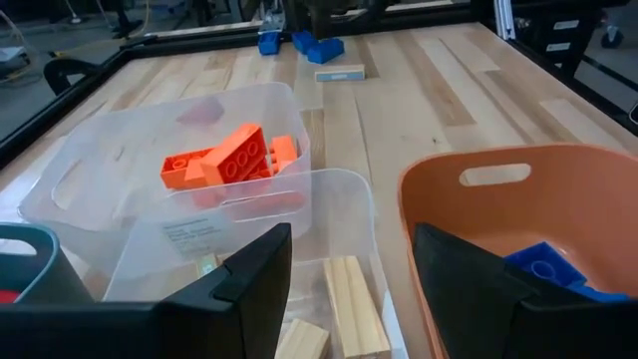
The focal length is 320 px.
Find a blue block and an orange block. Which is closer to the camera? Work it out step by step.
Blue block: at (326, 50), depth: about 55.5 cm
Orange block: at (229, 163), depth: about 26.8 cm
Comparison: 26.8 < 55.5
Answer: orange block
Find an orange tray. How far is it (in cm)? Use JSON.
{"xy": [568, 207], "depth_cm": 21.9}
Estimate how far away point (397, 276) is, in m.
0.232
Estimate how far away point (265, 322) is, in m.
0.075
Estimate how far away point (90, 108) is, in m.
0.511
